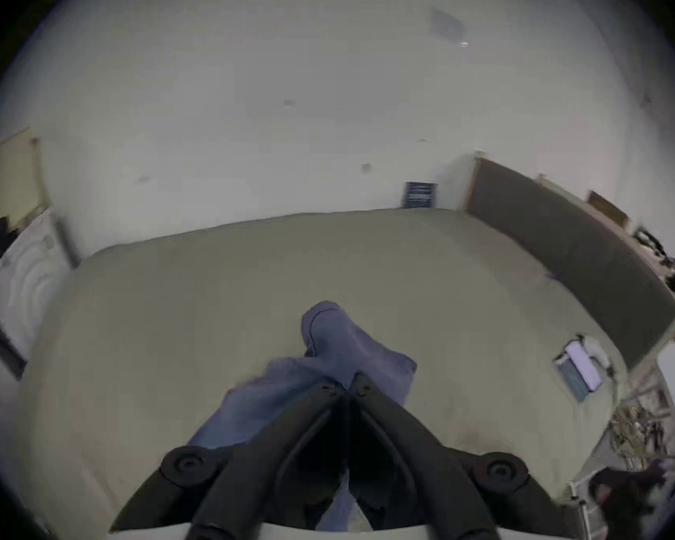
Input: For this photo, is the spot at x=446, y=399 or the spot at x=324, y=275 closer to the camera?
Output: the spot at x=446, y=399
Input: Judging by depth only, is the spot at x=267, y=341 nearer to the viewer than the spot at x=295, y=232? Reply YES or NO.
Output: YES
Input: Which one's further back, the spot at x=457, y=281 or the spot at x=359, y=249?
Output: the spot at x=359, y=249
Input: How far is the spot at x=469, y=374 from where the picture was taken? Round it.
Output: 36 cm
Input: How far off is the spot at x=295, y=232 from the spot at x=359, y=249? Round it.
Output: 24 cm
